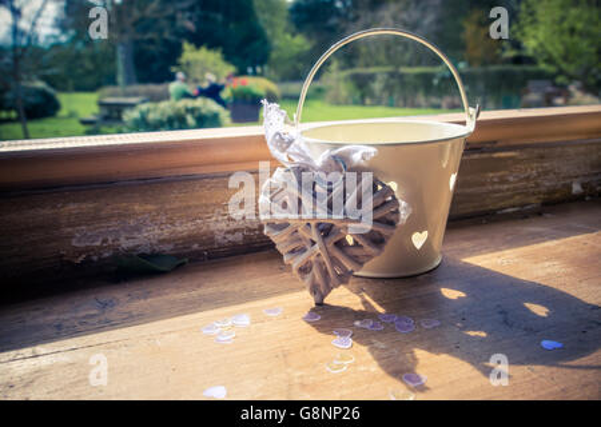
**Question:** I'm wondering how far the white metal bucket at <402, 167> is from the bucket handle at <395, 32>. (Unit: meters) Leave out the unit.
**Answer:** 0.094

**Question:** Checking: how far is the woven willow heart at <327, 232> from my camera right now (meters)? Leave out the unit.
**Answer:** 0.423

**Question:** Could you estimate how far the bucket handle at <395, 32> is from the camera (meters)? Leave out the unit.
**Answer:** 0.439

